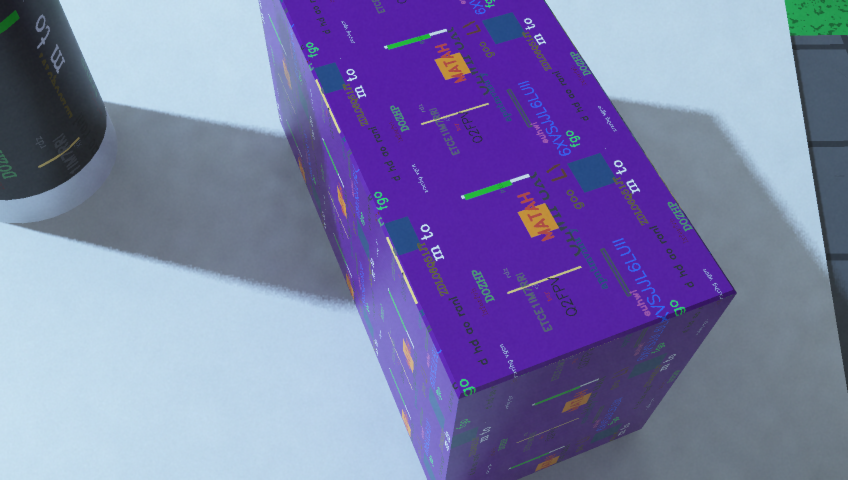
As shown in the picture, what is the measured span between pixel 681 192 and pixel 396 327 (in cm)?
14.7

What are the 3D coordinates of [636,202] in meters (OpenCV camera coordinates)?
(0.051, -0.009, 0.216)

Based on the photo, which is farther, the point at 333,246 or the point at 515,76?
the point at 333,246

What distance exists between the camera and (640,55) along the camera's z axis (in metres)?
0.368

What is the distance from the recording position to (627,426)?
0.274 m

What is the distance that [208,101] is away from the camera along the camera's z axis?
1.148 ft

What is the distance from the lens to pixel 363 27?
0.798 ft

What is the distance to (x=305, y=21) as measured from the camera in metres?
0.244

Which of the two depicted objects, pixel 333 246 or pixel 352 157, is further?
pixel 333 246

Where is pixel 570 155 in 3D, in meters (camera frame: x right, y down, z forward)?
(0.037, -0.021, 0.223)

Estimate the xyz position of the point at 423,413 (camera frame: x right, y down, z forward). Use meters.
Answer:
(0.000, 0.047, 0.240)

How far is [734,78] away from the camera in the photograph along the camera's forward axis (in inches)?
14.30

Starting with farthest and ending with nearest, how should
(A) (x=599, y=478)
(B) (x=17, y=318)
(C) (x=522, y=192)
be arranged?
(B) (x=17, y=318)
(A) (x=599, y=478)
(C) (x=522, y=192)

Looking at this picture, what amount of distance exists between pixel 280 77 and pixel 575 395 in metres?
0.149

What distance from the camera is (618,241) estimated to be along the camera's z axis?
0.210 metres

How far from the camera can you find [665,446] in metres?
0.283

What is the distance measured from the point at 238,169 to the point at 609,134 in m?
0.158

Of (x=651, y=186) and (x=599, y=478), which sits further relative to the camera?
(x=599, y=478)

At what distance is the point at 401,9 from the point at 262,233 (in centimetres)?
10.8

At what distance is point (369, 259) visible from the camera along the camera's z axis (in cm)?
24.4

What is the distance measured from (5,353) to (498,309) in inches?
7.15

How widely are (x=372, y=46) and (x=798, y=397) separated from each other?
0.180 m

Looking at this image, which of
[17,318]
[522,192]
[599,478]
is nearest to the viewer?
[522,192]
